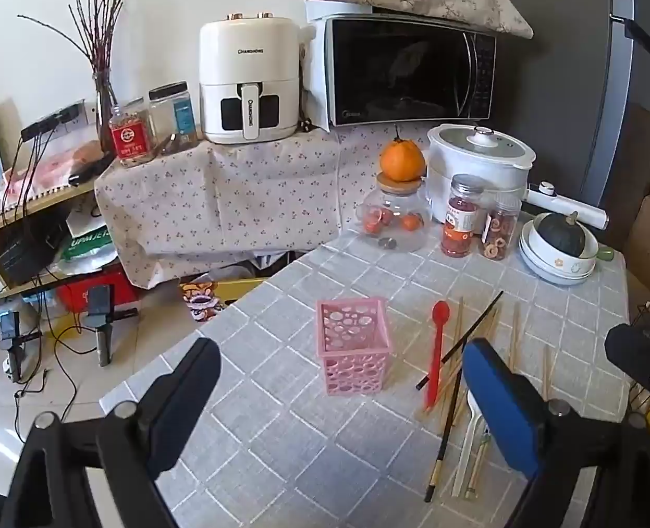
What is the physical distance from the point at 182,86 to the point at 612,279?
1027mm

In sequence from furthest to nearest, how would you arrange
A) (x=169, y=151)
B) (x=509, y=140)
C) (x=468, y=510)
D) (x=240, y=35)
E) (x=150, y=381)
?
(x=169, y=151) → (x=509, y=140) → (x=240, y=35) → (x=150, y=381) → (x=468, y=510)

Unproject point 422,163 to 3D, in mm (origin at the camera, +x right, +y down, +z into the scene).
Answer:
(168, -172, 516)

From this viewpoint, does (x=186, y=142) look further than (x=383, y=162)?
Yes

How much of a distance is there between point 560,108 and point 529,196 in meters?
0.368

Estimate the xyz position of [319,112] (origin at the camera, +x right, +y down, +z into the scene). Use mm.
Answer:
(-15, -344, 671)

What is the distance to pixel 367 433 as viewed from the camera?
33.0 cm

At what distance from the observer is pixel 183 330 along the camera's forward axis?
2.586 feet

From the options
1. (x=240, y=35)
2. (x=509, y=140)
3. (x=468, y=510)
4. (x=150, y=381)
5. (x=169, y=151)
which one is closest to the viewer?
(x=468, y=510)

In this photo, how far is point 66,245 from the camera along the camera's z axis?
2.202 ft

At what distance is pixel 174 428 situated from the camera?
77mm

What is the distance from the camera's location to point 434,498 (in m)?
0.259

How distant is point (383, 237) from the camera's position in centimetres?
61.8

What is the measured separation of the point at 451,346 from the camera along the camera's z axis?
41.5 cm

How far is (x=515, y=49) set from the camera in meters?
0.681

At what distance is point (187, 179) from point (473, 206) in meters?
0.590

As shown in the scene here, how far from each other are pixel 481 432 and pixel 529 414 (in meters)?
0.317

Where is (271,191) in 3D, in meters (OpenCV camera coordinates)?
(-0.127, -0.171, 0.740)

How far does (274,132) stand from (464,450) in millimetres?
689

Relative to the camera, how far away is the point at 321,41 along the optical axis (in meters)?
0.554

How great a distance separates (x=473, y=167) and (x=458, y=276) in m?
0.201

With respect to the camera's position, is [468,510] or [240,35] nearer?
[468,510]

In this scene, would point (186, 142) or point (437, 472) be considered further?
point (186, 142)
